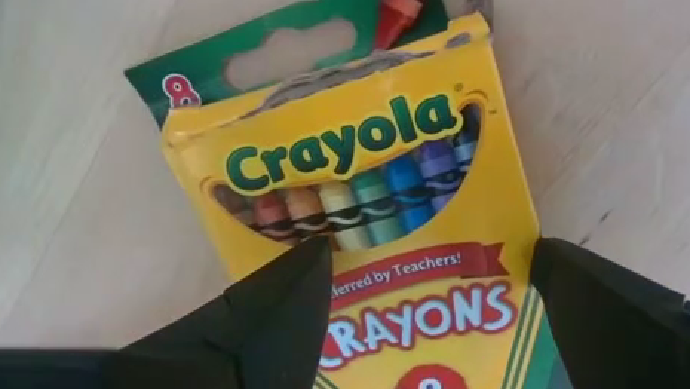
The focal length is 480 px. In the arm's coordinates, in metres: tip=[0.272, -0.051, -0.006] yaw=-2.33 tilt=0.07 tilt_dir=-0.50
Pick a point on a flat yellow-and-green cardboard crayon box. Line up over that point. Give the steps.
Flat yellow-and-green cardboard crayon box: at (374, 251)
Going straight down, the gripper lands at: (436, 257)
Gap right in the picture: about -0.014 m
Gap up in the picture: about 0.005 m
Picture right, in the arm's axes = (cos(yaw), sin(yaw)) = (cos(-2.33), sin(-2.33)) = (-0.688, -0.725)
Picture up, in the arm's axes = (-sin(yaw), cos(yaw)) = (0.725, -0.688)
Move = gap right * picture right + gap up * picture up = -0.014 * (-0.688, -0.725) + 0.005 * (0.725, -0.688) = (0.013, 0.007) m
Target = tip + move = (0.272, -0.051) + (0.013, 0.007) = (0.285, -0.044) m
Length of the move = sqrt(0.013^2 + 0.007^2) = 0.015 m
Lined up before moving (within 0.02 m)? 0.015 < 0.02, so yes
